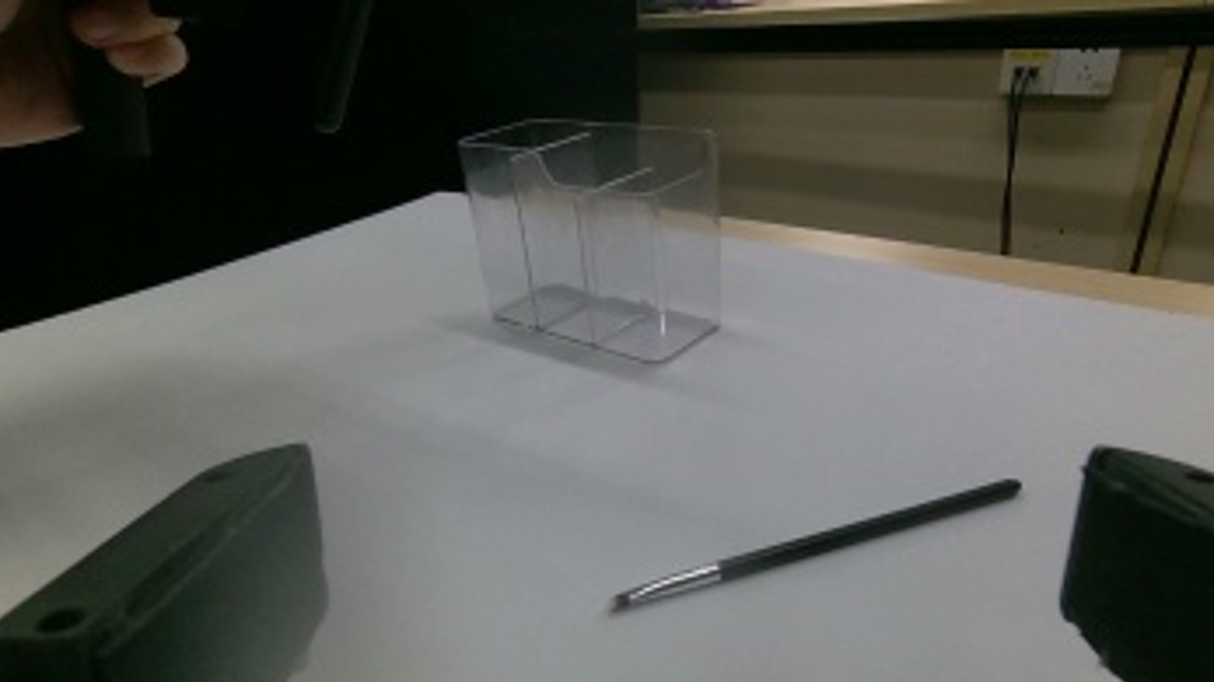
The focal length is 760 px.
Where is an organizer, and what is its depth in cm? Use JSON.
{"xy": [593, 201], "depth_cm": 34.7}
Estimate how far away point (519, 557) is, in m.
0.263
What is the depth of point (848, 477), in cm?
28.4
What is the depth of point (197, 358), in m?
0.435
